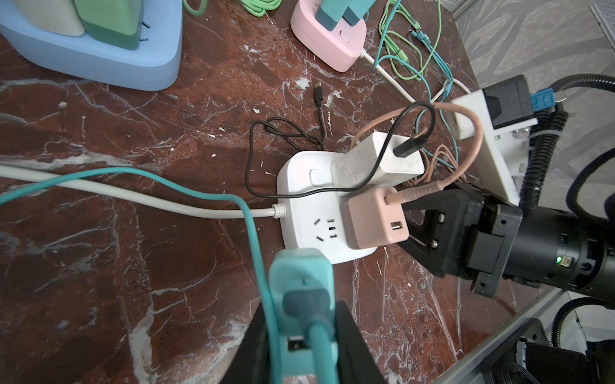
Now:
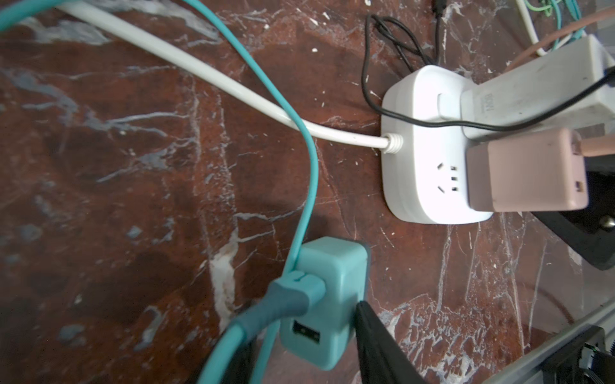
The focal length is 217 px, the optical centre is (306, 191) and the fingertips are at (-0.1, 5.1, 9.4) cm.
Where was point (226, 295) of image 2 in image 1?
[144, 361]
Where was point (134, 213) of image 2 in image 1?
[63, 309]
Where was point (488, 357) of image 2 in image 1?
[417, 370]
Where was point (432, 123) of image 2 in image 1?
[300, 194]
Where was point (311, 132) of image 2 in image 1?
[212, 216]
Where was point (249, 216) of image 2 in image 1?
[163, 291]
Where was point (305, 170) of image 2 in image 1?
[212, 244]
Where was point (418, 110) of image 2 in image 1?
[292, 186]
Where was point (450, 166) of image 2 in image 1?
[327, 220]
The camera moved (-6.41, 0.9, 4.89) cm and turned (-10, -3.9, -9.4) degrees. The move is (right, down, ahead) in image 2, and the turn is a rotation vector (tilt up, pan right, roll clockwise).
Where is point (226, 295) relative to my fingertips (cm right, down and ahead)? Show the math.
In image 1: (144, 361)
Lens distortion: small
Corrected for the turn = (144, 361) rotated by (10, 3.9, 9.4) degrees = (161, 278)
Shift in x = 161 - 226 = -65 px
Pixels from centre = 161 - 306 = -145 px
Depth = (focal length * move right - pixels from centre * move ahead) / shift = (217 * (-6.41) - (-145) * 4.89) / (-65) = (-1390.97 - (-709.05)) / (-65) = -681.92 / (-65) = 10.5 cm
Right of the camera: about -3.9 cm
Down from the camera: about 4.8 cm
From the fingertips = (right, down, depth) - fingertips = (-3.9, 4.8, 10.5) - (-0.1, 5.1, 9.4) = (-3.8, -0.3, 1.1) cm
Between the fingers? maybe
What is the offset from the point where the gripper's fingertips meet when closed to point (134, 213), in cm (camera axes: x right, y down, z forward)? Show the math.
In image 1: (63, 309)
Lens distortion: small
Corrected for the turn = (63, 309) rotated by (10, 3.9, 9.4) degrees = (95, 224)
Shift in x = 95 - 134 = -39 px
Pixels from centre = 95 - 306 = -211 px
Depth = (focal length * move right - pixels from centre * move ahead) / shift = (217 * (-6.41) - (-211) * 4.89) / (-39) = (-1390.97 - (-1031.79)) / (-39) = -359.18 / (-39) = 9.2 cm
Right of the camera = (x - centre x) * depth / focal length = (134 - 306) * 9.2 / 217 = -7.3 cm
Down from the camera = (y - centre y) * depth / focal length = (213 - 191) * 9.2 / 217 = 0.9 cm
From the fingertips = (right, down, depth) - fingertips = (-7.3, 0.9, 9.2) - (-0.1, 5.1, 9.4) = (-7.2, -4.2, -0.2) cm
Between the fingers? no
